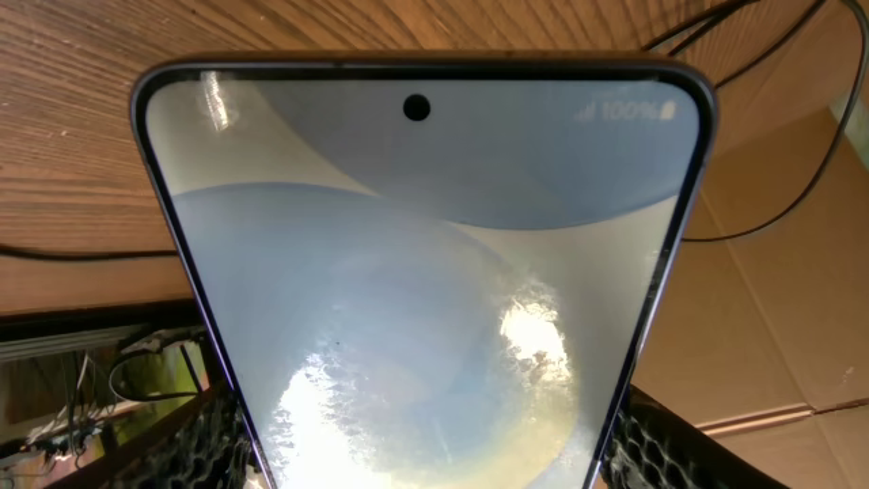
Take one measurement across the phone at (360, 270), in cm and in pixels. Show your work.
Real size ≈ 7.8 cm
Endpoints: (188, 270), (667, 270)
Size in pixels = 667 - 188 = 479 px
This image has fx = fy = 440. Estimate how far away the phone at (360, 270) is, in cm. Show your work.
Depth = focal length × real size / size in pixels = 440 × 7.8 / 479 = 7.2 cm
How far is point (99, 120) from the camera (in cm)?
16.9
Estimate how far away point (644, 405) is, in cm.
8.1
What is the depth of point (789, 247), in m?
0.72
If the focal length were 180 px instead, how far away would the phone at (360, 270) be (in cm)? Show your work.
Depth = focal length × real size / size in pixels = 180 × 7.8 / 479 = 2.9 cm
